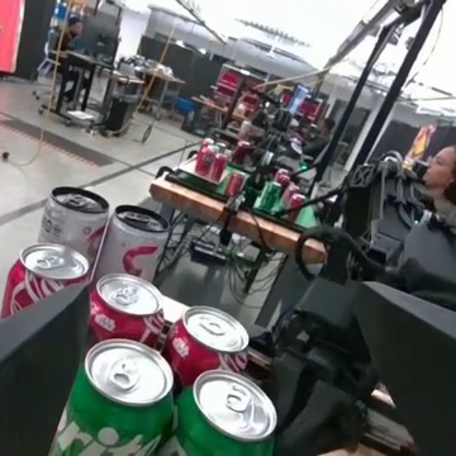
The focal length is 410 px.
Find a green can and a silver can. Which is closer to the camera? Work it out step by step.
Green can: at (226, 419), depth ≈ 23.7 cm
Silver can: at (138, 227), depth ≈ 37.2 cm
Comparison: 23.7 < 37.2
Answer: green can
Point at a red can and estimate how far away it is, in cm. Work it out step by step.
Location: (51, 267)
Endpoints: (5, 287), (80, 253)
Span in pixels = √((80 − 5)² + (287 − 253)²) = 82 px
Real span ≈ 6.5 cm
Depth = focal length × real span ÷ span in pixels = 410 × 6.5 ÷ 82 = 32.5 cm
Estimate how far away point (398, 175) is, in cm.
40.6
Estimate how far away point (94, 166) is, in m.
4.48
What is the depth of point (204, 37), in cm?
522.8
